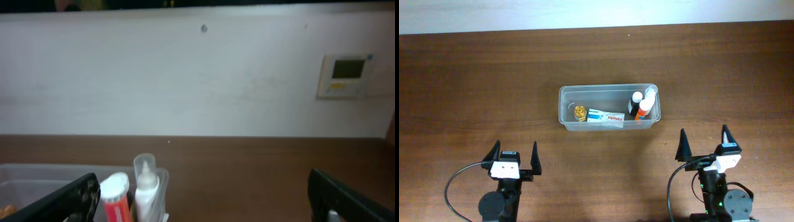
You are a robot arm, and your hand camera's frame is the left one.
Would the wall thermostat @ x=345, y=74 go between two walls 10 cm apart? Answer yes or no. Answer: no
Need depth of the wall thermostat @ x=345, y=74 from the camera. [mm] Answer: 566 mm
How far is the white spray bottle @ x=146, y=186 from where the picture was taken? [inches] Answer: 11.5 in
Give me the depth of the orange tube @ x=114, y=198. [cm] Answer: 23.2 cm
